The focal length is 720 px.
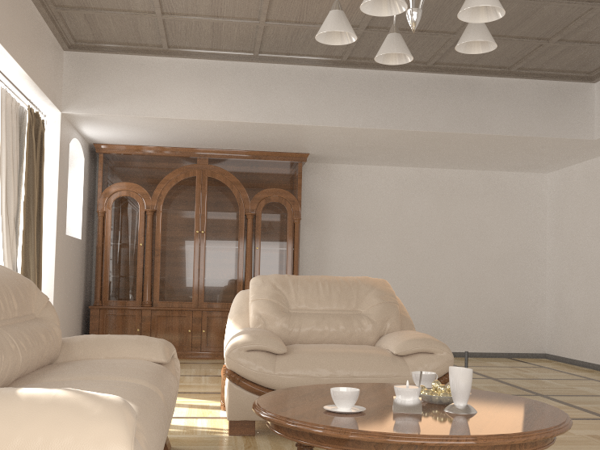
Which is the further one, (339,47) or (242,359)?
(339,47)

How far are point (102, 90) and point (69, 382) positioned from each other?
447cm

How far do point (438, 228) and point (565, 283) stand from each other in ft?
5.26

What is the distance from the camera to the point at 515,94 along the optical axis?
6904 millimetres

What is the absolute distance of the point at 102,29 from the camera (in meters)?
5.98

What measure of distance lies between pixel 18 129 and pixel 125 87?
1153 mm

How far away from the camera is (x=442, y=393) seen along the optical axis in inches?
105

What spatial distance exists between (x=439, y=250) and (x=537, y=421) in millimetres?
6444

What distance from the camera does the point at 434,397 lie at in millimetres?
2647

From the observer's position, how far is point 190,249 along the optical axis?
7.83m

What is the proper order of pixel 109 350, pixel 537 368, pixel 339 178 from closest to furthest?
pixel 109 350
pixel 537 368
pixel 339 178

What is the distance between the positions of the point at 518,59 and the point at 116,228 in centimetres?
441

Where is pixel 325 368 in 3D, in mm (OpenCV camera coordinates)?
(143, 792, 3922)

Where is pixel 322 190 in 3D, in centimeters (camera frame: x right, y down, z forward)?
(27, -42, 863)

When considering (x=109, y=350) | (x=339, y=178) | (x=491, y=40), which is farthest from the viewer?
(x=339, y=178)

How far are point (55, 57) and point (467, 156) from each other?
4.40 m

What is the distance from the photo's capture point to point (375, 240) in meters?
8.67

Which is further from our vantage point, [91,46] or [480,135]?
[480,135]

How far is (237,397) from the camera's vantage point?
389 centimetres

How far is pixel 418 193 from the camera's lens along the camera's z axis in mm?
8779

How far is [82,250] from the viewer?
758 cm

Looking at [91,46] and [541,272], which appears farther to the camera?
[541,272]

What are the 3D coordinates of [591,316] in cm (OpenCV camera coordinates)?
(319, 100, 782)
